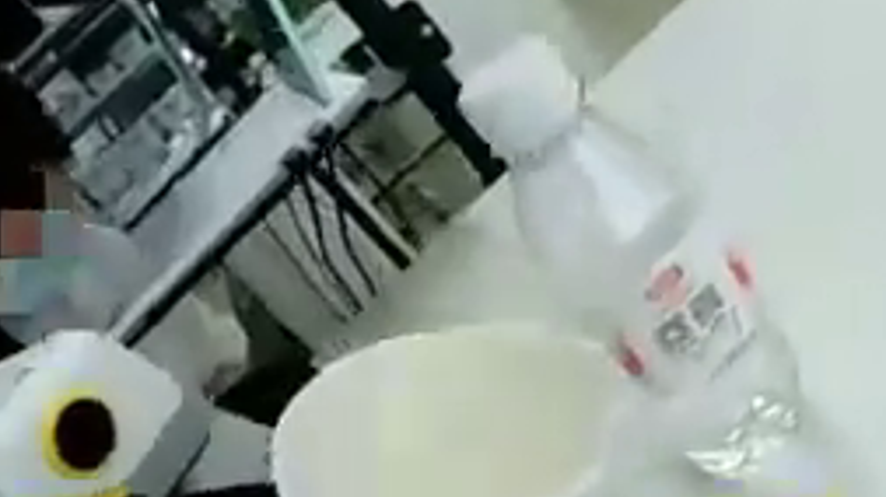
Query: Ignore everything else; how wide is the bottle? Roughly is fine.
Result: 48 mm.
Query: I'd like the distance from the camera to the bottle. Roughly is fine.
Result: 203 mm.
